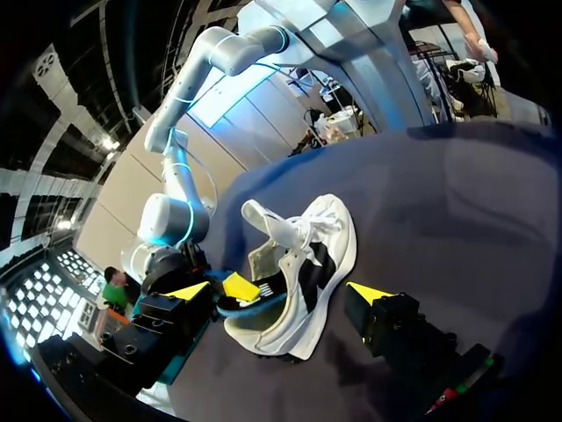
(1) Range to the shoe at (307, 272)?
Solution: Looks like 21.4 centimetres.
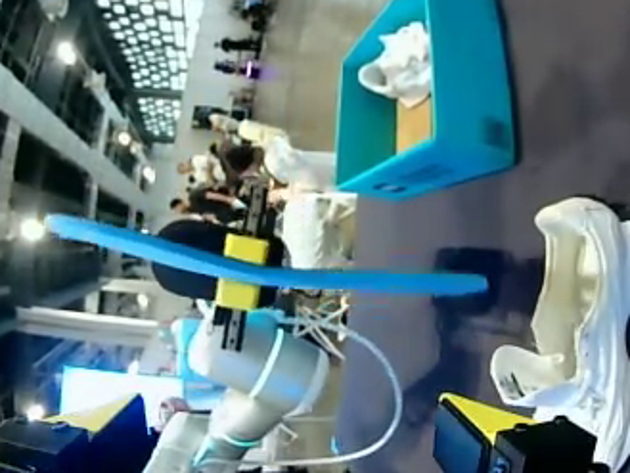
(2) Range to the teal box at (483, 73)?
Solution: Looks like 49.9 centimetres.
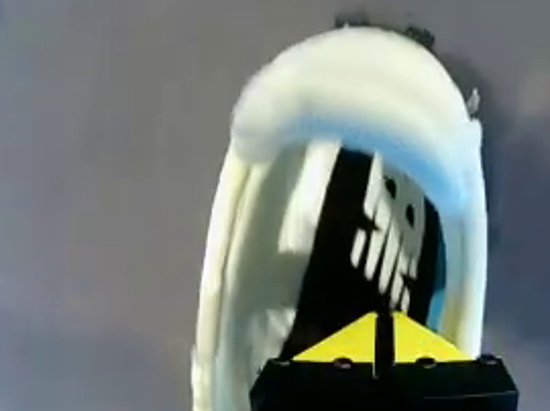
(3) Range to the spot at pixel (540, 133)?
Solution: Looks like 15.8 centimetres.
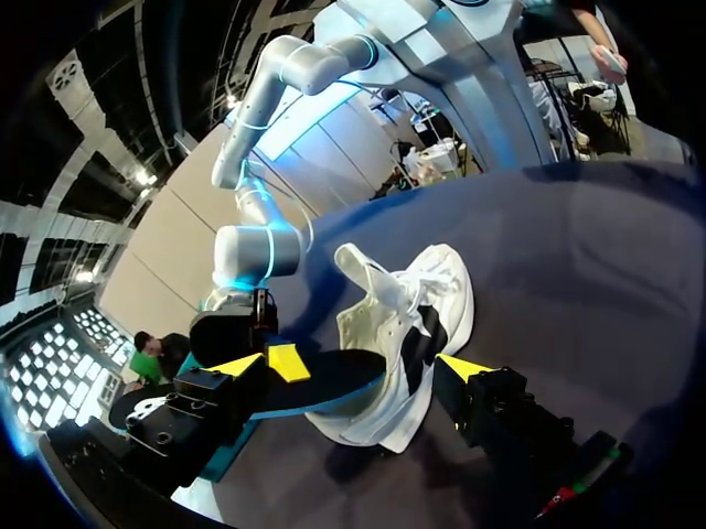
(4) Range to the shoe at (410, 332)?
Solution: Looks like 22.0 centimetres.
